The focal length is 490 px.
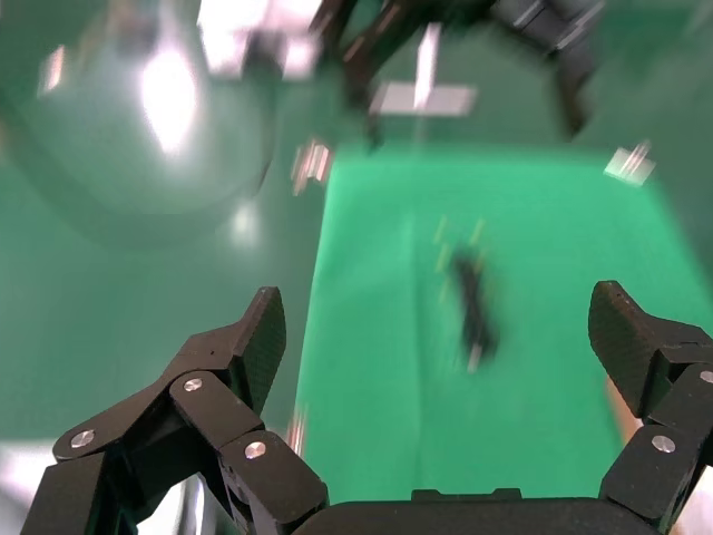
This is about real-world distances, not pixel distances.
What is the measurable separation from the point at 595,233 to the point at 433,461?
1.469ft

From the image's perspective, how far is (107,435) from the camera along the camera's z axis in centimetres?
9.2

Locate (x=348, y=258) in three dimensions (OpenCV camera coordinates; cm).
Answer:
(-0.9, -1.3, 68.2)

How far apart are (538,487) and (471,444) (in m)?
0.080

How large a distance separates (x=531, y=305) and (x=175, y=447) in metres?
0.601

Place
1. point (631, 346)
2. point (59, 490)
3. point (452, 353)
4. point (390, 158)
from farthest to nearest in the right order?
point (390, 158), point (452, 353), point (631, 346), point (59, 490)

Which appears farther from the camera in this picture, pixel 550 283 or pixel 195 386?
pixel 550 283

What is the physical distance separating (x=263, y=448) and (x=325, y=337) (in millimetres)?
521

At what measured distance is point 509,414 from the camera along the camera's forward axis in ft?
1.768

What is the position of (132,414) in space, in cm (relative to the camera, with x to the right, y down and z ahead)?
(-4.3, 2.8, 9.7)

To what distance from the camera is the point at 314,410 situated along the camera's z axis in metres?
0.541

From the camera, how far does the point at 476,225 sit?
2.388ft

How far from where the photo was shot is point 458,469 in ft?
1.640

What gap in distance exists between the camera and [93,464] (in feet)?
0.277

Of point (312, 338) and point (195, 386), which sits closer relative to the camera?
point (195, 386)

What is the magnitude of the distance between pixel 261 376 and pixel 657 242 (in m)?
0.772

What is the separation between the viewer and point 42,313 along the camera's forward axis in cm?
63.8

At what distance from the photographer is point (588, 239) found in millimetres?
716

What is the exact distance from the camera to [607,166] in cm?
83.2

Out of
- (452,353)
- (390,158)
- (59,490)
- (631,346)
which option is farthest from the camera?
(390,158)

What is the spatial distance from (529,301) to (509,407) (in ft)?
0.528

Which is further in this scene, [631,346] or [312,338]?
[312,338]

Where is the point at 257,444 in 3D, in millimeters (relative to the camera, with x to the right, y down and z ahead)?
(-17, 30, 84)
